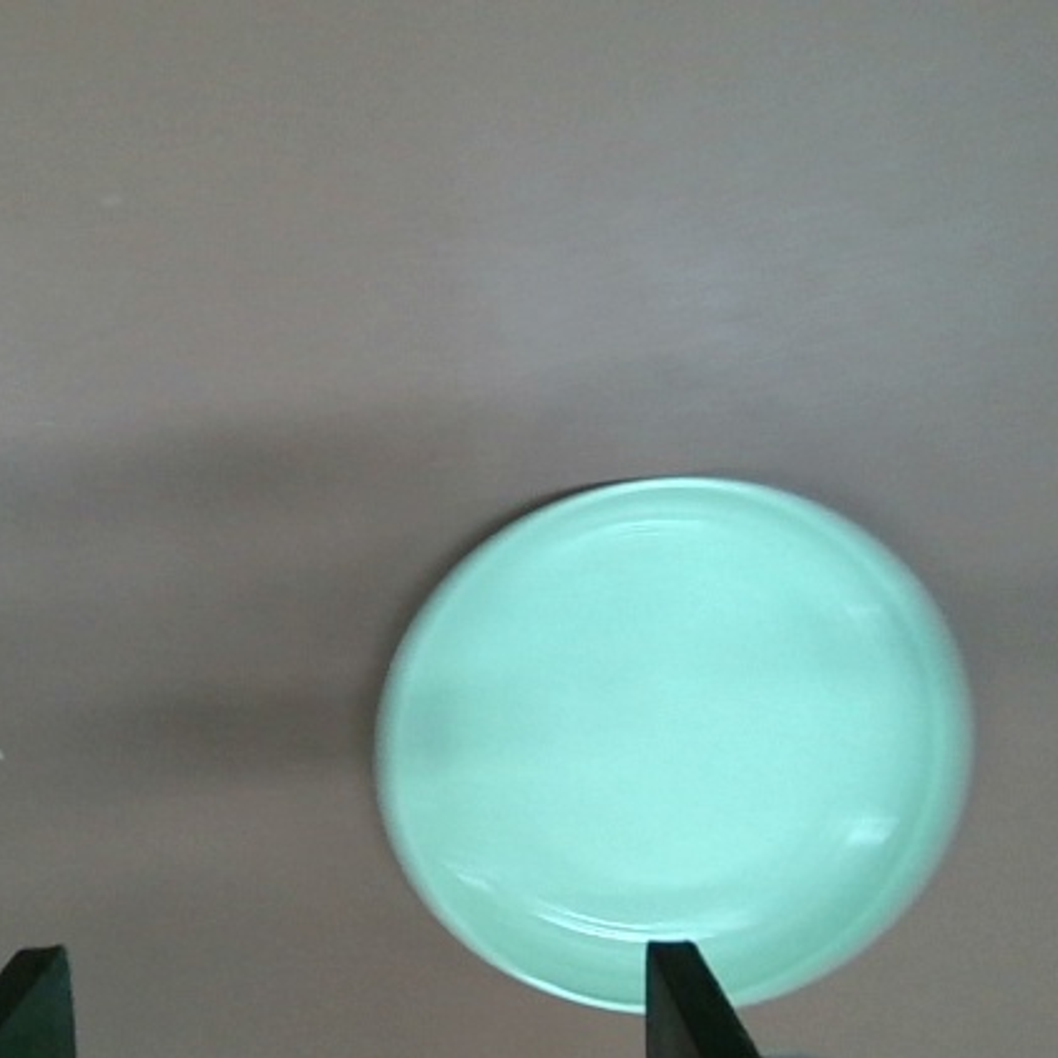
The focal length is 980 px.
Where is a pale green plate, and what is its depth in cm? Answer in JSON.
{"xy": [677, 709], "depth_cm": 35.5}
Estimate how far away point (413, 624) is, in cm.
35.9
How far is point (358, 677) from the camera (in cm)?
36.5
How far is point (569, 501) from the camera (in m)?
0.323
